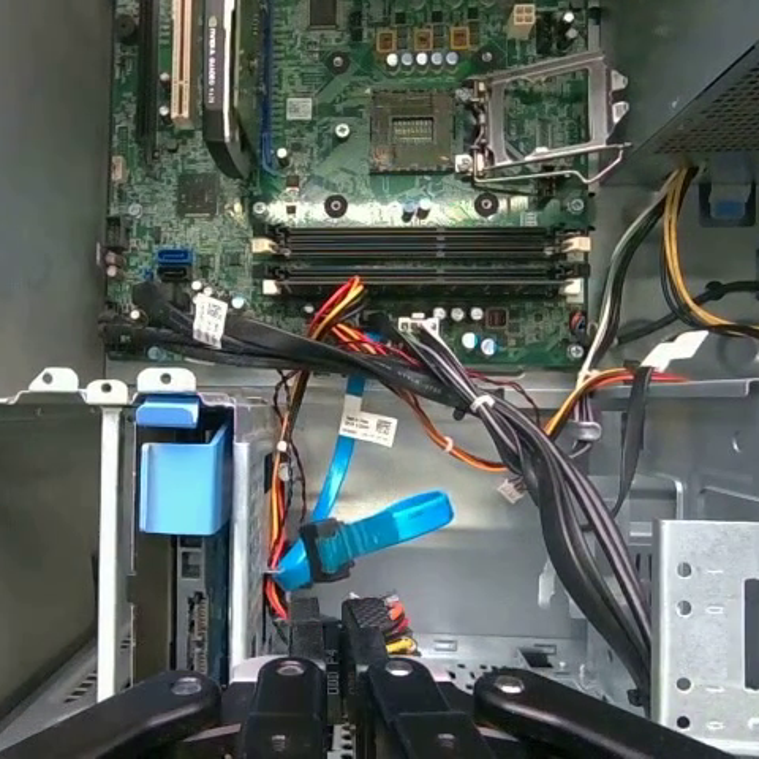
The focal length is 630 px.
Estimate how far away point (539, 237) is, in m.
0.30
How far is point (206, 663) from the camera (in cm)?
18.4
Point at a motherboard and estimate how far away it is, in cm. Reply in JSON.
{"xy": [305, 146], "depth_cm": 31.8}
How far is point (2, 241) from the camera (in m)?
0.21
